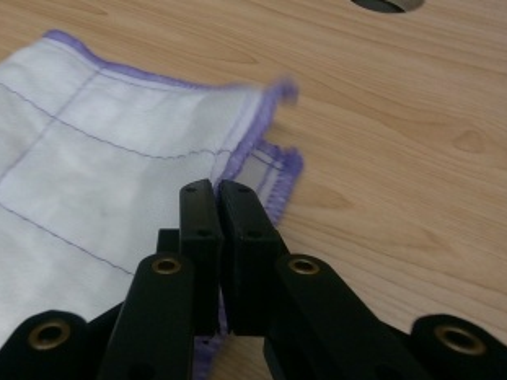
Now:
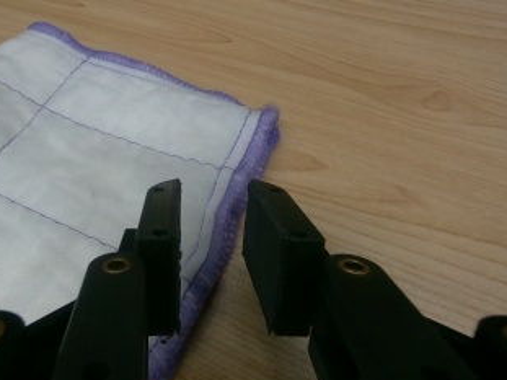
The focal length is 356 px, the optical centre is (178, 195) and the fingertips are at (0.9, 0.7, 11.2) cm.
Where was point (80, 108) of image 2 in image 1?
[93, 120]
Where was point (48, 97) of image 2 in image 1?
[60, 108]
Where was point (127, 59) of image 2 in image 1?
[141, 72]
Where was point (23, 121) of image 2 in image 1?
[35, 133]
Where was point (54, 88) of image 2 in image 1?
[67, 99]
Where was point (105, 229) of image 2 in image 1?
[115, 250]
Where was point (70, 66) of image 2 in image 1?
[83, 76]
